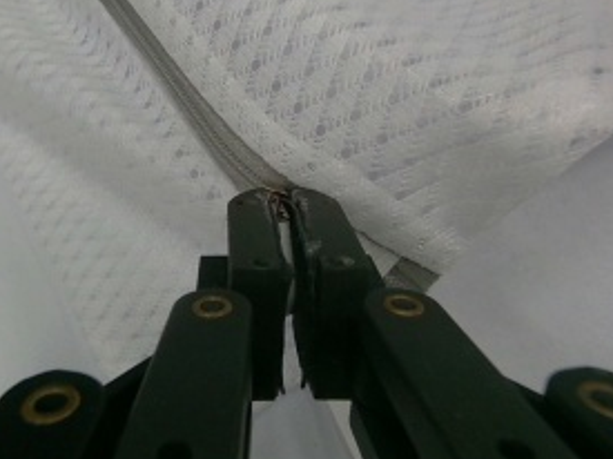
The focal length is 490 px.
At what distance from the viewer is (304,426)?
11.8cm

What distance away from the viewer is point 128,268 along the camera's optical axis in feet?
0.388

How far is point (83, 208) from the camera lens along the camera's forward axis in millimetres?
129

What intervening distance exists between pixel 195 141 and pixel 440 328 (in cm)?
8.6

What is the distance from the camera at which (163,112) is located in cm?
13.4

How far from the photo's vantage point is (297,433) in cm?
11.8

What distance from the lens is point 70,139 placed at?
138 millimetres

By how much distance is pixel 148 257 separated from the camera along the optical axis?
119 mm

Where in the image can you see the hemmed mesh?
(404, 94)

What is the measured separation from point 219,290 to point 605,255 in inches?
4.26

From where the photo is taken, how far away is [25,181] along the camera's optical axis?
0.465 ft

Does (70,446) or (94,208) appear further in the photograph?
(94,208)

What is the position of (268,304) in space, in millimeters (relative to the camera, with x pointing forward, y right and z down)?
(76, -6, 12)

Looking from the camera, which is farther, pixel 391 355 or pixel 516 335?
pixel 516 335

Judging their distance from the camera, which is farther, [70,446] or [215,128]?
[215,128]

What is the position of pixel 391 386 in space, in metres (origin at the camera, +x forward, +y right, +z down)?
(0.064, 0.011, 0.020)

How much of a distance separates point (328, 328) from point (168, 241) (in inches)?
2.35

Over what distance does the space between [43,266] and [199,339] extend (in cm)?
9.5
